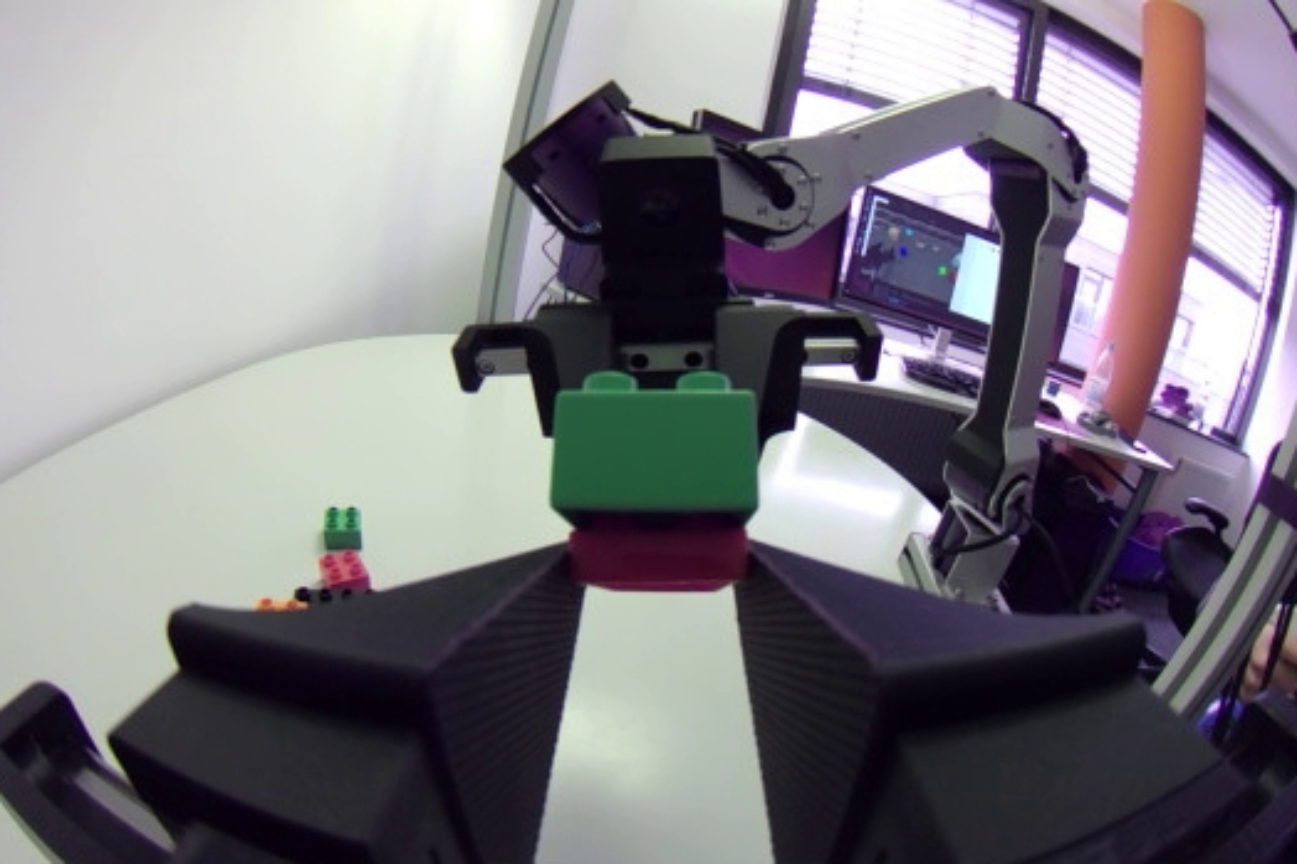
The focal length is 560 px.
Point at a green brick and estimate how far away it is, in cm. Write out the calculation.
Position in the image: (657, 446)
Opposite edges: (555, 446), (756, 446)
Apparent size = 756 - 555 = 201 px
True size: about 3.1 cm
Depth = focal length * true size / apparent size = 560 * 3.1 / 201 = 8.6 cm
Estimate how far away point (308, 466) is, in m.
0.48
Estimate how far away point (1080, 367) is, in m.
2.06
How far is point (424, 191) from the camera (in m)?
1.01
